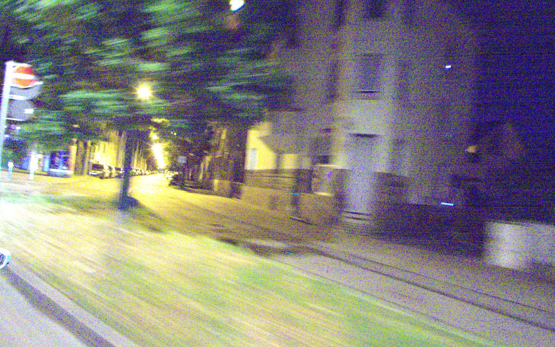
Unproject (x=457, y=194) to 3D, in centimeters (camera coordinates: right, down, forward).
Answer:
(925, 67, 1478)

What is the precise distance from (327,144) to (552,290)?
26.8 ft

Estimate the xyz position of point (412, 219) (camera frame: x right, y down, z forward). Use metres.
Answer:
(5.56, 1.52, 11.86)

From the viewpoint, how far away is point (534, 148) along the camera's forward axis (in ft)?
39.4

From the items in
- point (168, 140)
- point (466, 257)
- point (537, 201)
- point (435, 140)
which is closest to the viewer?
point (168, 140)

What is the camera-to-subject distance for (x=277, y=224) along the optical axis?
1105 centimetres

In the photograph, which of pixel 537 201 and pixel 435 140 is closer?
pixel 537 201

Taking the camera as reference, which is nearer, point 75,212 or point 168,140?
point 168,140

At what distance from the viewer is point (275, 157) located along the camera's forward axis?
15664mm

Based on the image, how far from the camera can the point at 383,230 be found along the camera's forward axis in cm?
1077

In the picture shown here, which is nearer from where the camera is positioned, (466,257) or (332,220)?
(466,257)

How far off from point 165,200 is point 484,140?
105 ft

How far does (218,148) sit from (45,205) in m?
23.1

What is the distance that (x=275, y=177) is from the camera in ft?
50.3

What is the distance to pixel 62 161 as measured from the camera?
64.7 ft

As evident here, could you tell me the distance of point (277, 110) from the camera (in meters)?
5.87

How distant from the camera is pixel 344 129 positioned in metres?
11.2

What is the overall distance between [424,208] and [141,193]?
53.9 feet

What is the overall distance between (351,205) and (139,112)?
8293mm

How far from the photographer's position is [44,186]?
13.7m

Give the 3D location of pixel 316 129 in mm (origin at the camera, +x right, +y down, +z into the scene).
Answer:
(1698, -2219, 12670)

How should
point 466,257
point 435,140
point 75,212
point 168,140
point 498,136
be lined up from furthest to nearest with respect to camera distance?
point 498,136
point 435,140
point 466,257
point 75,212
point 168,140

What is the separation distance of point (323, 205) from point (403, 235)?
3.42 m
